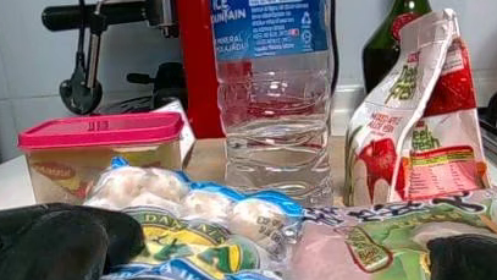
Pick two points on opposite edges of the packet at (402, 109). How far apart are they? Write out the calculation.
Real size: about 7.4 cm
Endpoints: (352, 117), (475, 98)
Size in the image = sqrt((475 - 352)^2 + (117 - 98)^2) = 124 px
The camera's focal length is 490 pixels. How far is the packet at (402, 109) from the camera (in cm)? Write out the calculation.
Distance from the camera = focal length * real size / size in the image = 490 * 7.4 / 124 = 29.2 cm
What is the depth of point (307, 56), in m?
0.251
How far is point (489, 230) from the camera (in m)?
0.194
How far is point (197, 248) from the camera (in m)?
0.185
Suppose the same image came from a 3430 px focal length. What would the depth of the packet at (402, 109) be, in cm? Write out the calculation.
Distance from the camera = focal length * real size / size in the image = 3430 * 7.4 / 124 = 204.7 cm
